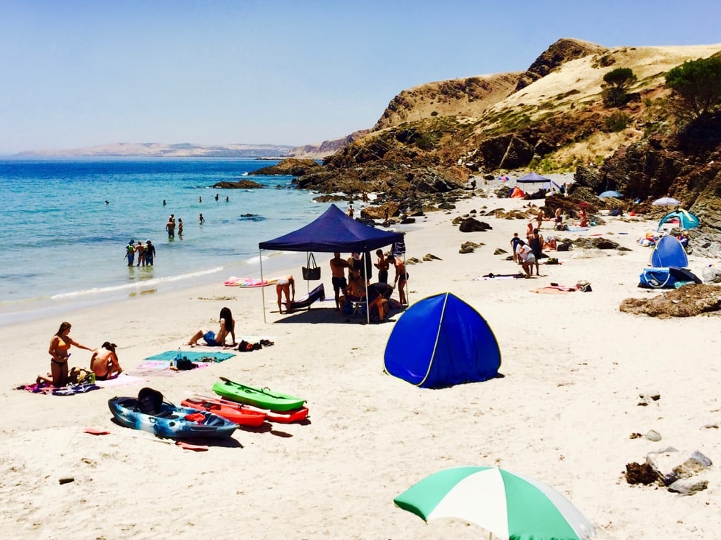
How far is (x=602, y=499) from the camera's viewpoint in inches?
283

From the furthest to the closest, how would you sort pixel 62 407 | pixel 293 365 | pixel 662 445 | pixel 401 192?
pixel 401 192, pixel 293 365, pixel 62 407, pixel 662 445

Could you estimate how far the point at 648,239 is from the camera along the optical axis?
25.8 m

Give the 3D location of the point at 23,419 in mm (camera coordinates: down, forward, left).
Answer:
(2133, 9768, 4813)

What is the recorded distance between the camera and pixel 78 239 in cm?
4021

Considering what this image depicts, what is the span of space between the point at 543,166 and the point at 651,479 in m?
59.6

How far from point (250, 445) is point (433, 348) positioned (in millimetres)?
3745

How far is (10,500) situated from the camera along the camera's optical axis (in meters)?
7.43

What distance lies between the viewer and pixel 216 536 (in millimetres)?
6716

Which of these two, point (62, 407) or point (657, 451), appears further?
point (62, 407)

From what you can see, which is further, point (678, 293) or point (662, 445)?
point (678, 293)

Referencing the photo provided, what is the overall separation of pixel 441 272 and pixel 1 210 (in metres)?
54.5

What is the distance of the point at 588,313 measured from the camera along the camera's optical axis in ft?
51.4

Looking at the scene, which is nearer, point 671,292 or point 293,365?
point 293,365

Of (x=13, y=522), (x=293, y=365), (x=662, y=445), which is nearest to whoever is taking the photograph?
(x=13, y=522)

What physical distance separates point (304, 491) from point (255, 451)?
4.63 ft

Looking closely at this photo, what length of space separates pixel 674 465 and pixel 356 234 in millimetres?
9543

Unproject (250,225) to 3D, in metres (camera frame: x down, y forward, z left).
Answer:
(-3.10, 47.59, 7.58)

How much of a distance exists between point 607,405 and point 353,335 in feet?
19.9

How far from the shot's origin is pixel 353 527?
6895 millimetres

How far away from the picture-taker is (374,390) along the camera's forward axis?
1116 cm

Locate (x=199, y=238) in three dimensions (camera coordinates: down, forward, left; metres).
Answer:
(-1.85, 40.20, 9.42)

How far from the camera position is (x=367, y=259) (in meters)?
16.7
